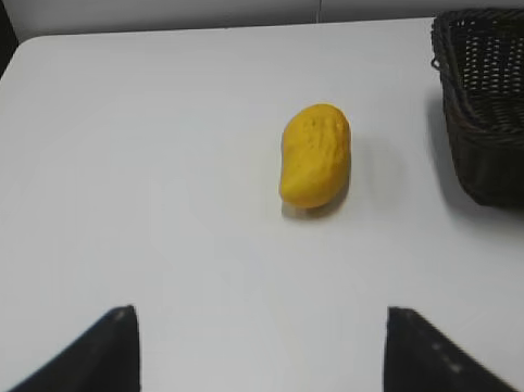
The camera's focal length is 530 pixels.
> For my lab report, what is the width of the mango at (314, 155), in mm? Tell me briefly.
The mango at (314, 155) is roughly 58 mm across.
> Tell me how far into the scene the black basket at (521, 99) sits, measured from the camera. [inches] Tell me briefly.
From the viewpoint of this photo, the black basket at (521, 99) is 21.1 in away.
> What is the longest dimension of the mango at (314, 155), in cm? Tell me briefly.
The actual length of the mango at (314, 155) is close to 10.0 cm.
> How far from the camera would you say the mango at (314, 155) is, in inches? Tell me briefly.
In camera coordinates, the mango at (314, 155) has a depth of 17.4 in.
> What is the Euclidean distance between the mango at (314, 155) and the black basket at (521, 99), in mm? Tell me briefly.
The distance of the mango at (314, 155) from the black basket at (521, 99) is about 245 mm.
